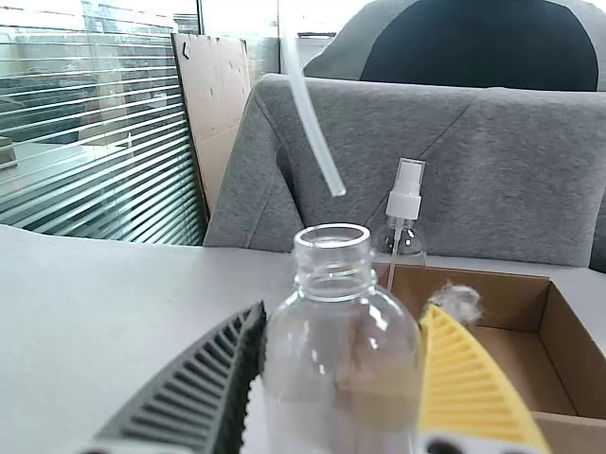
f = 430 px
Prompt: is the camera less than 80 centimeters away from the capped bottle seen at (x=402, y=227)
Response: yes

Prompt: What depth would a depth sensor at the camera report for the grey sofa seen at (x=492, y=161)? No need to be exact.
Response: 41 centimeters

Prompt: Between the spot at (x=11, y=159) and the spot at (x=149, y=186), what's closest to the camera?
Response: the spot at (x=11, y=159)

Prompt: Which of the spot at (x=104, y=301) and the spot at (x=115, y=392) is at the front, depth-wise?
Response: the spot at (x=115, y=392)

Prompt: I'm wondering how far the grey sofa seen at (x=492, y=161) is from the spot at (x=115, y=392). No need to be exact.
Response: 38 centimeters

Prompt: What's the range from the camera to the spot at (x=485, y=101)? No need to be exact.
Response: 36 centimeters

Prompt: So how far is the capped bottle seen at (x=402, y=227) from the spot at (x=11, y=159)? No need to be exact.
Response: 63 centimeters

